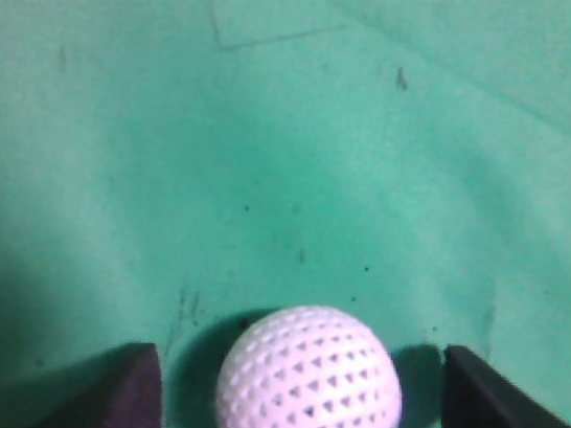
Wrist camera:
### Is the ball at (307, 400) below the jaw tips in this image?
yes

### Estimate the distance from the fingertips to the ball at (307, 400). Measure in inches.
0.8 inches

